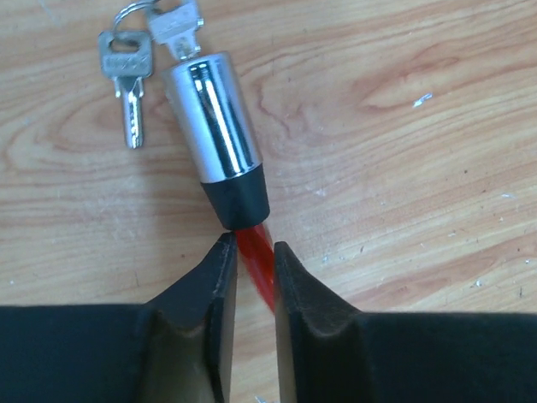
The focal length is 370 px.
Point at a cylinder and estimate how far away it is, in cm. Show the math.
Location: (204, 97)
Endpoints: (191, 59), (254, 225)
Apparent size = √((254 − 191)² + (225 − 59)²) = 178 px
True size ≈ 6.1 cm
Distance from the camera = focal length × true size ÷ apparent size = 370 × 6.1 ÷ 178 = 12.7 cm
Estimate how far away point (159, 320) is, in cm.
4.0
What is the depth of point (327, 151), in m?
0.155
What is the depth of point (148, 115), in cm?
13.9
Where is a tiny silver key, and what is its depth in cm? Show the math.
Location: (126, 67)
Endpoints: (123, 31), (132, 148)
Apparent size = √((132 − 123)² + (148 − 31)²) = 117 px
True size ≈ 4.2 cm
Distance from the camera = focal length × true size ÷ apparent size = 370 × 4.2 ÷ 117 = 13.3 cm
